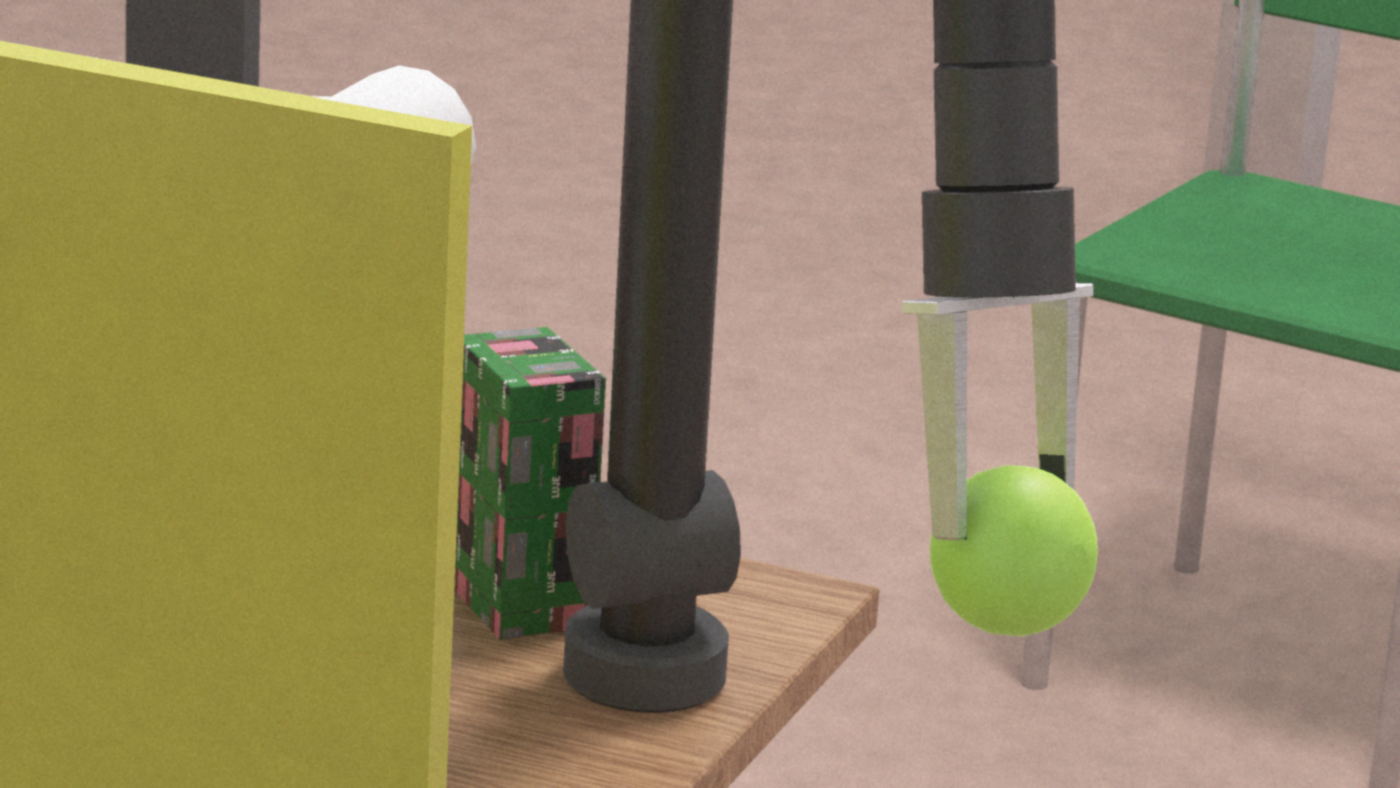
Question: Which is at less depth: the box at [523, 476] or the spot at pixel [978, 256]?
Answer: the spot at pixel [978, 256]

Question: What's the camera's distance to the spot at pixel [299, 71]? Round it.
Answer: 5.7 m

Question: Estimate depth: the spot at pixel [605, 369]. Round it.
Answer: 4.5 m

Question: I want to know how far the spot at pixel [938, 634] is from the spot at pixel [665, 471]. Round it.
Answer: 1.8 m

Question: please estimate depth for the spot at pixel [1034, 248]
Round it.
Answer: 1.7 m

